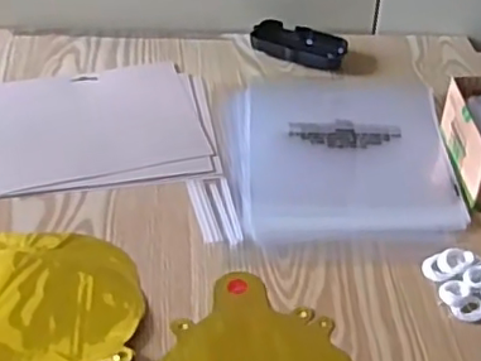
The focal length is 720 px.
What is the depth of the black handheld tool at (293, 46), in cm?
83.4
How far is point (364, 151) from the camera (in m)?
0.72
